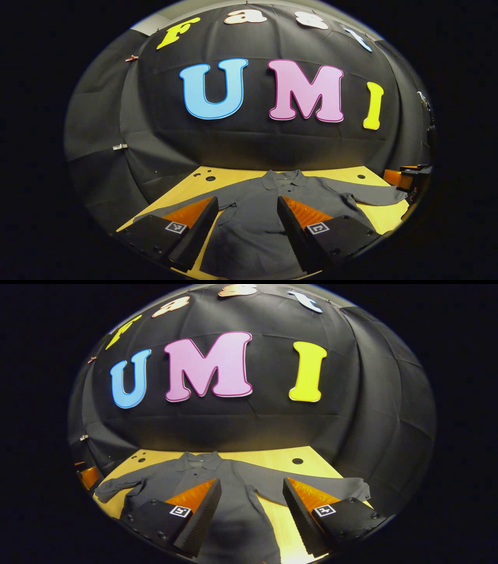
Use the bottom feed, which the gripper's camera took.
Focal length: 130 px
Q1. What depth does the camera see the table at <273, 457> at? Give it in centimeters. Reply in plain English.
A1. I'd estimate 56.8 centimeters.

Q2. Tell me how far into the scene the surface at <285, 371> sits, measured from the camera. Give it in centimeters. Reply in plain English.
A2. Roughly 42.8 centimeters from the viewpoint.

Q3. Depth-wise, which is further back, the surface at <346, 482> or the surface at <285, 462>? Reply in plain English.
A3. My answer is the surface at <285, 462>.

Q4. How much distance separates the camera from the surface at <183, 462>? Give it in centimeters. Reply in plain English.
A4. That's 50.5 centimeters.

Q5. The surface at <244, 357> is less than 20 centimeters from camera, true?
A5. no

